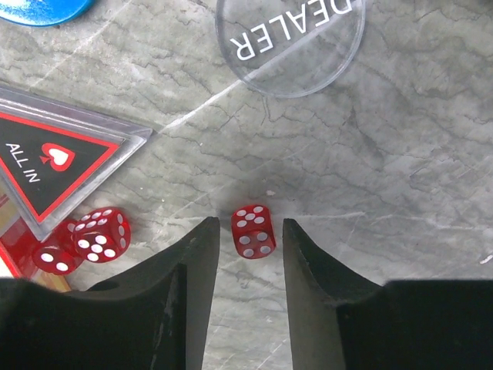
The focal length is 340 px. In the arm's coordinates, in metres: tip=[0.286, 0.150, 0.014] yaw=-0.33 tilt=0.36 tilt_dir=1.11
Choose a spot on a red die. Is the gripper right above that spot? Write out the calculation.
Red die: at (252, 229)
Going straight down, the gripper lands at: (248, 225)
Offset right in the picture: about 0.001 m
Offset up in the picture: about 0.000 m
Picture right, in the arm's axes = (cos(yaw), sin(yaw)) = (cos(-0.33), sin(-0.33)) = (0.946, -0.324)
Picture up, in the arm's axes = (-sin(yaw), cos(yaw)) = (0.324, 0.946)
Move = offset right * picture right + offset up * picture up = 0.001 * (0.946, -0.324) + 0.000 * (0.324, 0.946) = (0.001, 0.000) m
New position = tip + move = (0.286, 0.150) + (0.001, 0.000) = (0.287, 0.150) m
Length of the move = sqrt(0.001^2 + 0.000^2) = 0.001 m
Lined up (within 0.02 m)? 0.001 < 0.02, so yes
